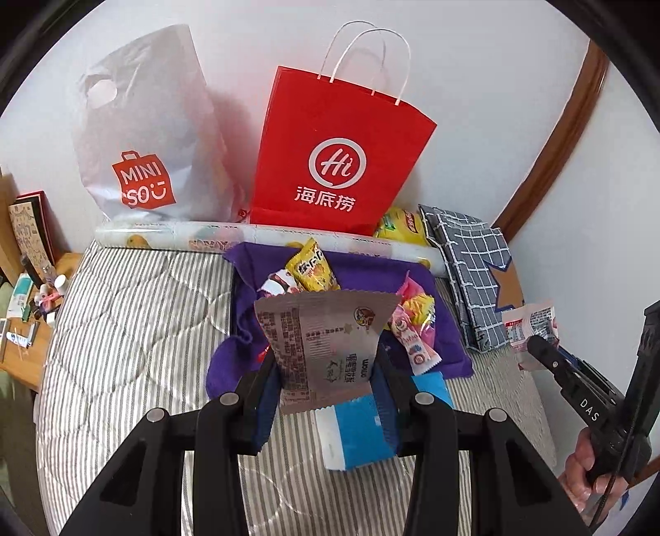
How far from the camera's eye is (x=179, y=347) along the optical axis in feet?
0.859

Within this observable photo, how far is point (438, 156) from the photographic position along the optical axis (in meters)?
0.461

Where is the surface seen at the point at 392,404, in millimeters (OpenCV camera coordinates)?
(22, 40, 77)

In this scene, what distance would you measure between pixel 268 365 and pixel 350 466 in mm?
166

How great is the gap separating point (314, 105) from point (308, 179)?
119mm

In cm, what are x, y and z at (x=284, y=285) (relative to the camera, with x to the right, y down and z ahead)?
(-4.8, 0.0, 28.6)

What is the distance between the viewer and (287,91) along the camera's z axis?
242mm

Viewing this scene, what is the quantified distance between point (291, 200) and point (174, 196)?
182 mm

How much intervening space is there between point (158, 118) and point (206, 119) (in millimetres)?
75

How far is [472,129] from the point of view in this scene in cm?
40.5

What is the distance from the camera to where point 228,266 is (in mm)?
359

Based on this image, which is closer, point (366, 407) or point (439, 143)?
point (366, 407)

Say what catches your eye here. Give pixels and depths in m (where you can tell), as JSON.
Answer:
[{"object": "white plastic bag", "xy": [144, 131], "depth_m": 0.198}, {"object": "cluttered wooden side table", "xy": [24, 321]}, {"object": "grey-brown snack packet", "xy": [326, 338], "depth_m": 0.096}, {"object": "striped bed", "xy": [132, 330], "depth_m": 0.249}, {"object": "red paper bag", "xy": [339, 161], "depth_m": 0.336}]

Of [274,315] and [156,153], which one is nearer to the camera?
[274,315]

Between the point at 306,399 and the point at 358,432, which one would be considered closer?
the point at 306,399

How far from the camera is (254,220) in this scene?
0.401 m

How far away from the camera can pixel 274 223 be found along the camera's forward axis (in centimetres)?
41.1

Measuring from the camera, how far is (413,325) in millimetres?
316
